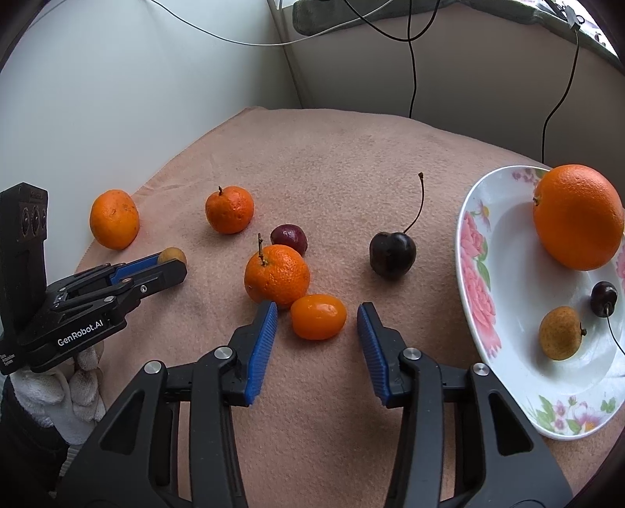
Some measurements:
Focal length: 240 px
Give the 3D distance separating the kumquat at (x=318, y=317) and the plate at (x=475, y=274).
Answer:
7.9cm
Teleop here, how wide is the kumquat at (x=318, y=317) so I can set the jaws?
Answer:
2.8cm
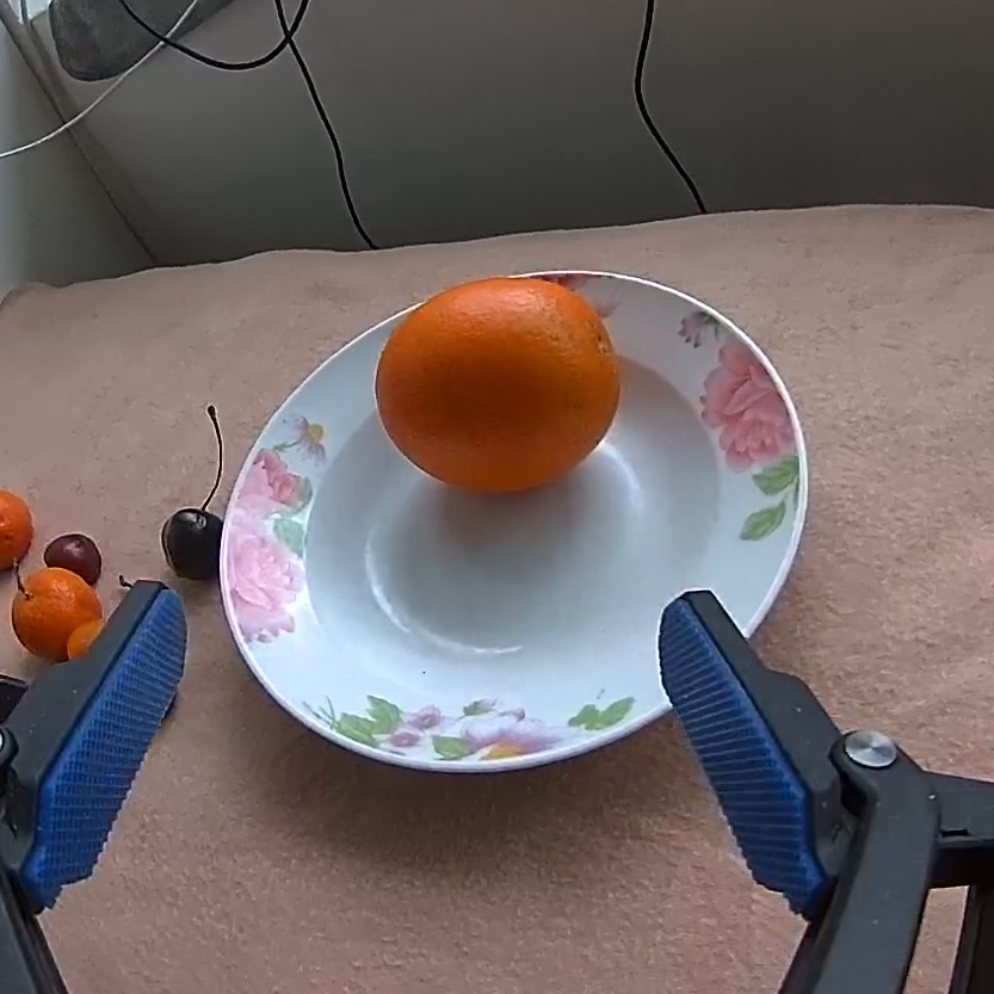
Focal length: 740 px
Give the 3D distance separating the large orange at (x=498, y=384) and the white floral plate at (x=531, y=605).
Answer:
6.6cm
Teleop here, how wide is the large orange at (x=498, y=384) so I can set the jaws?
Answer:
7.4cm
